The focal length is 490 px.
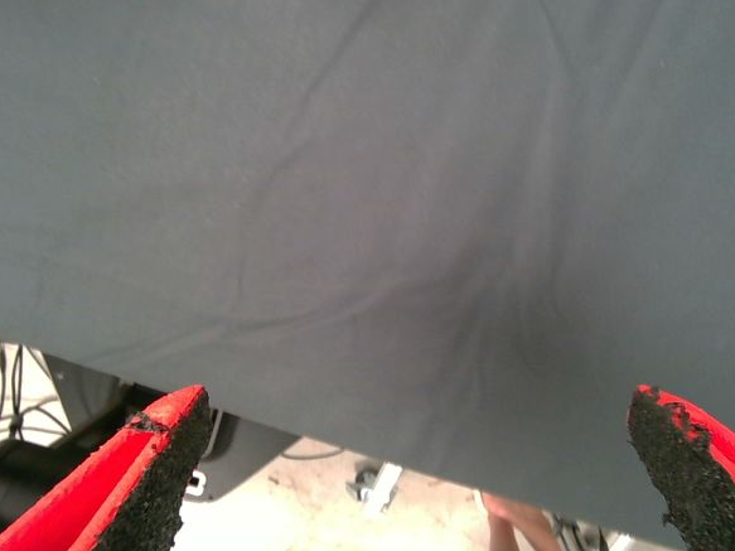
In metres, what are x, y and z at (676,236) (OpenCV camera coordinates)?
(0.187, -0.024, 0.285)

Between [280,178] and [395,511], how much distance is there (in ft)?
4.756

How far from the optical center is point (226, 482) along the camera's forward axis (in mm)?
1044

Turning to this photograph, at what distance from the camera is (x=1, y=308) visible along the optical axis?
307 mm

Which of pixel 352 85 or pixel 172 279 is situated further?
pixel 172 279

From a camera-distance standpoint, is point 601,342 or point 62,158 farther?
point 601,342

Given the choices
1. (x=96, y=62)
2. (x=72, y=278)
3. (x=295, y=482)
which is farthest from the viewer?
(x=295, y=482)

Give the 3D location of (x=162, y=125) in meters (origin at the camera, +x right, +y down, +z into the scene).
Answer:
(-0.115, -0.084, 0.273)

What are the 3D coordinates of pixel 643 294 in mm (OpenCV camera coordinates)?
(173, 12, 296)

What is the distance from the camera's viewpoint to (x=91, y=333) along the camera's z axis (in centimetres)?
31.2

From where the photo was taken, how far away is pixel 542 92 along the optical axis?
262 mm

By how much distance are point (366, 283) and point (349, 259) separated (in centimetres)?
1.8

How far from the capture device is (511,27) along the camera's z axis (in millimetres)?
252

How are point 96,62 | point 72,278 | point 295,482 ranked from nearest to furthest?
1. point 96,62
2. point 72,278
3. point 295,482

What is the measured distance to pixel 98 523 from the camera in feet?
0.211

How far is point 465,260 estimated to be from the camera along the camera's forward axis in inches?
11.49

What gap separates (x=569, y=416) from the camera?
12.73 inches

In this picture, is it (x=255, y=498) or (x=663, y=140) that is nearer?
(x=663, y=140)

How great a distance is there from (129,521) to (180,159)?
24.3cm

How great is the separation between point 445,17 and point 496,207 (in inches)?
4.20

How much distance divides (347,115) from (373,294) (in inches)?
4.19

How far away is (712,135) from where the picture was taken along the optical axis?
26.6cm

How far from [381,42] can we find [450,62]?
39 millimetres
